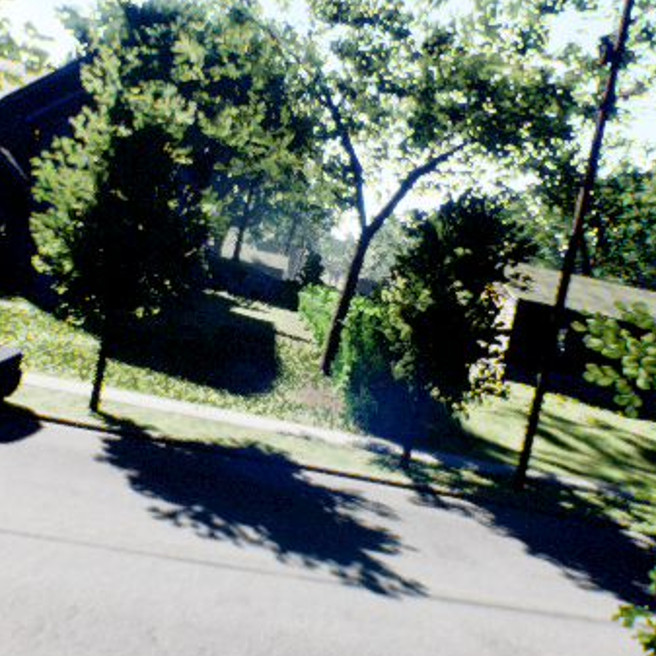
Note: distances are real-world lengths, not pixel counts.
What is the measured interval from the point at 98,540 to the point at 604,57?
1377cm

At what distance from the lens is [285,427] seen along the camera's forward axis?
15654 millimetres

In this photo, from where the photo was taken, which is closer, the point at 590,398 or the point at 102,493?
the point at 102,493

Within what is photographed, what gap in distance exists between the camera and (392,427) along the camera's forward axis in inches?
741

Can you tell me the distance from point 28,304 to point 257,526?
17.3 m

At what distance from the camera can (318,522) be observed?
10.2 metres

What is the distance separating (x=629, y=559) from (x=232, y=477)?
7.47m

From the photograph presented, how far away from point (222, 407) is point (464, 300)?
289 inches

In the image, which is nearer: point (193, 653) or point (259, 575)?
point (193, 653)

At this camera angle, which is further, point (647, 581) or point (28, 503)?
point (647, 581)

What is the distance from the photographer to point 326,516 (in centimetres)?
1057

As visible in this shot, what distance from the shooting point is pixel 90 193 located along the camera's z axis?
1206cm

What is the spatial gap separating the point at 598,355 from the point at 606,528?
21.5m

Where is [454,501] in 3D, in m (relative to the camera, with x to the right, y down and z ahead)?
(2.58, 3.56, 13.05)

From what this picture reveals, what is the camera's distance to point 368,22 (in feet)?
52.4

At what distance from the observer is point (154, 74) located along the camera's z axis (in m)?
63.0

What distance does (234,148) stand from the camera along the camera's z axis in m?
70.9

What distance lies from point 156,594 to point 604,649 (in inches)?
223

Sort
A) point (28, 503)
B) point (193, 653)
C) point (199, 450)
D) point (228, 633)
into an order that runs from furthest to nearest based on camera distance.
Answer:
point (199, 450)
point (28, 503)
point (228, 633)
point (193, 653)

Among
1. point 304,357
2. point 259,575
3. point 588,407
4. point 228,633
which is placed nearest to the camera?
point 228,633

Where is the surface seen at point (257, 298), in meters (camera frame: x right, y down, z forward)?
(-6.99, -2.88, 60.89)

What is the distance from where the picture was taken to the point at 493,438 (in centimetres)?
1983

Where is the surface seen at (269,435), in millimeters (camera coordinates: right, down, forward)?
(-1390, 2491, 14565)
